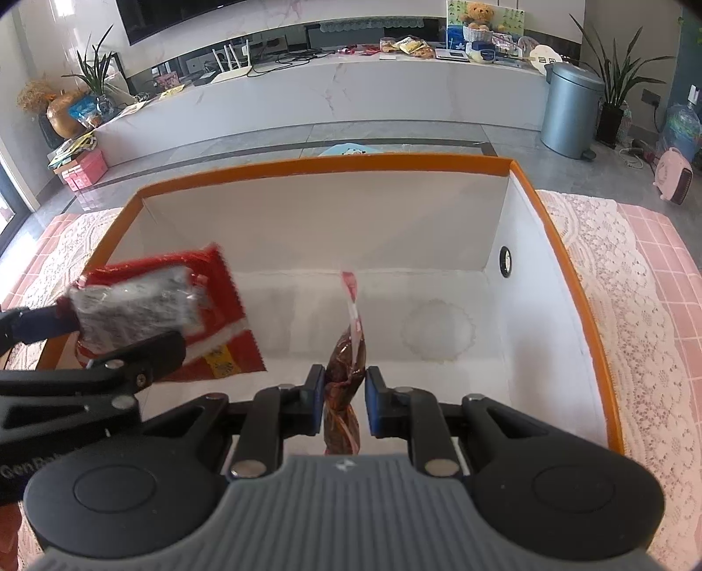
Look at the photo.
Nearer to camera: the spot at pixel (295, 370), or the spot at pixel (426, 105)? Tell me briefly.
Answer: The spot at pixel (295, 370) is the nearer one.
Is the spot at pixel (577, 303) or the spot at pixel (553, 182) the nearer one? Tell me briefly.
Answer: I'd say the spot at pixel (577, 303).
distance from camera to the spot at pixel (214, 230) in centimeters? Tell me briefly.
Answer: Maybe 25.3 cm.
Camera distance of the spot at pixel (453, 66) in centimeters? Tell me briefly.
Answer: It's 107.7 cm away.
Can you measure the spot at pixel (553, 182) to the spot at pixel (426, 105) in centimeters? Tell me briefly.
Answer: Roughly 64.5 cm in a straight line.
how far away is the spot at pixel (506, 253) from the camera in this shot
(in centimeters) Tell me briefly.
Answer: Its depth is about 21.9 cm.
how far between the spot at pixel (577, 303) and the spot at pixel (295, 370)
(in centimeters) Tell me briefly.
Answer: Just about 18.7 cm.
